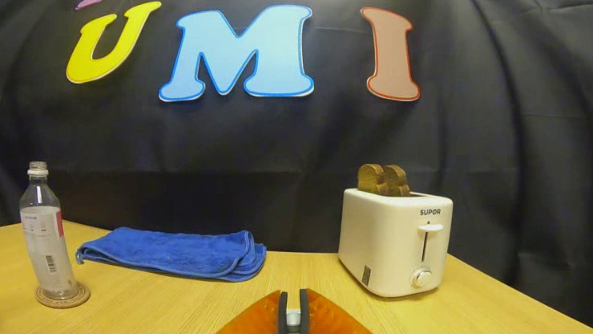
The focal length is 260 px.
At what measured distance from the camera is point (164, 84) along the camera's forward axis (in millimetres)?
525

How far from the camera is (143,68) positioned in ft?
1.711

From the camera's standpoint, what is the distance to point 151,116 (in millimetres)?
523

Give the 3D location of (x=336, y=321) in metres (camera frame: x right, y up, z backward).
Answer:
(0.019, -0.080, -0.097)

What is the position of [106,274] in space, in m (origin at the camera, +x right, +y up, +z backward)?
(-0.332, -0.208, -0.316)

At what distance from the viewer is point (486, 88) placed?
0.521 metres

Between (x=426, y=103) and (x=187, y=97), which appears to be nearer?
(x=187, y=97)

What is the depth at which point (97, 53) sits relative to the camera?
19.89 inches

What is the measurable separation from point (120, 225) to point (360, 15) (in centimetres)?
90.5

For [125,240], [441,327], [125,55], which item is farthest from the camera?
[125,55]

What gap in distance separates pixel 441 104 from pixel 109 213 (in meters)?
0.933

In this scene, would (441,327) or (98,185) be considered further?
(98,185)

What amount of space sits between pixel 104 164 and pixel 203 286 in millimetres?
450

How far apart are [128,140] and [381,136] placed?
1.984 ft

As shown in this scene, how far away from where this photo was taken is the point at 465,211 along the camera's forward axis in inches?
20.97

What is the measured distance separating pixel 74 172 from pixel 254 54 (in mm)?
586

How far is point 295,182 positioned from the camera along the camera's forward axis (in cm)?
54.9

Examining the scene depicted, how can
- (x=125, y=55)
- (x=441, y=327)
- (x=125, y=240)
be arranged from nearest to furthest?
(x=441, y=327), (x=125, y=240), (x=125, y=55)

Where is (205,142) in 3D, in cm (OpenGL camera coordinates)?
(-19.9, 6.3, -53.3)

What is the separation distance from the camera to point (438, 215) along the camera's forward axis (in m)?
0.307

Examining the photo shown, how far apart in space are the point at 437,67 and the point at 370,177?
0.460 m

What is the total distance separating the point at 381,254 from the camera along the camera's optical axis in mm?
320

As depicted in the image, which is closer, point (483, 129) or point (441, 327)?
point (441, 327)
